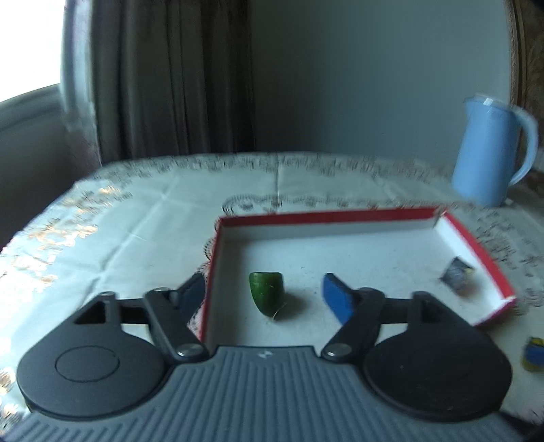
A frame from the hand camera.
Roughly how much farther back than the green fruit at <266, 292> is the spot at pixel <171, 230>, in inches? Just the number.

5.3

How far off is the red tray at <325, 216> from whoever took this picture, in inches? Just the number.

11.9

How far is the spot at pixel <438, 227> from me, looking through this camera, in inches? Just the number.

12.2

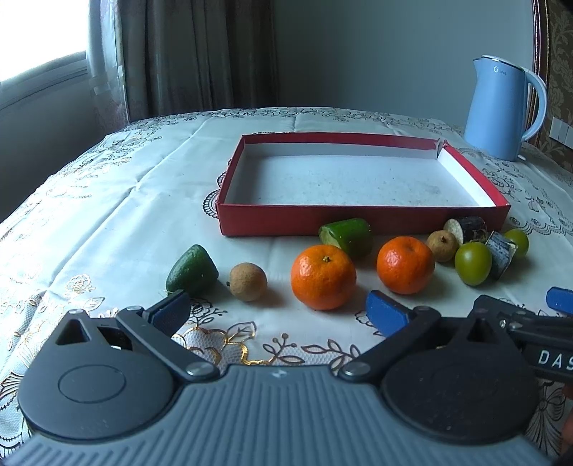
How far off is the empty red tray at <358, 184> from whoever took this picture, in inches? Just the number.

12.0

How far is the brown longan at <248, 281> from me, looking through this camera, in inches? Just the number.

6.6

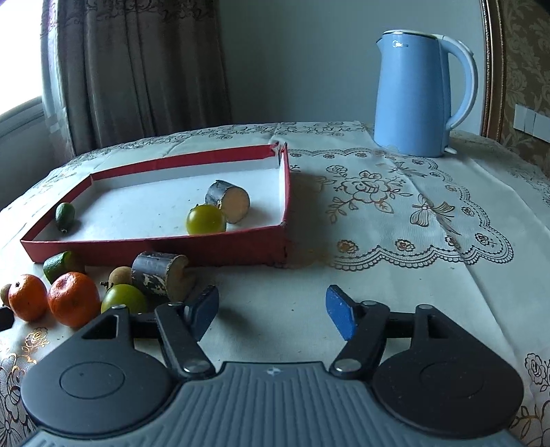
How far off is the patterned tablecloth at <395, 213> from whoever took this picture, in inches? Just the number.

9.5

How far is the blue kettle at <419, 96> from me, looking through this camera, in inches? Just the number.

13.2

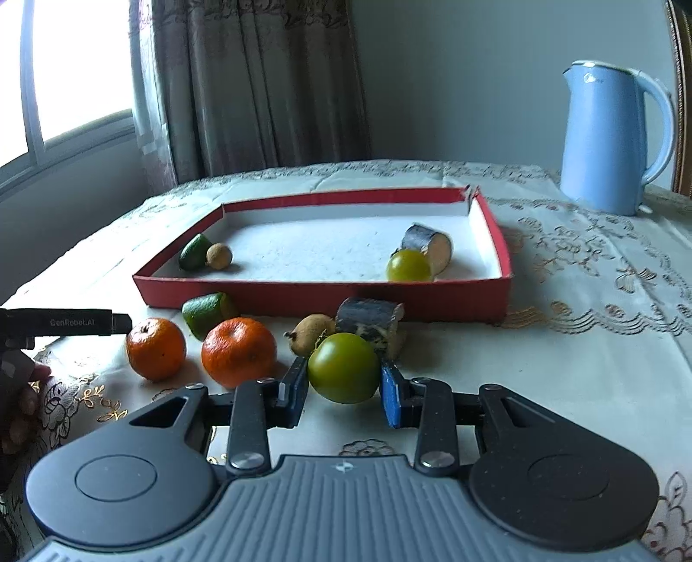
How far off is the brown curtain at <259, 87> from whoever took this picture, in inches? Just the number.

33.9

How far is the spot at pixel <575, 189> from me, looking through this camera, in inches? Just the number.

15.0

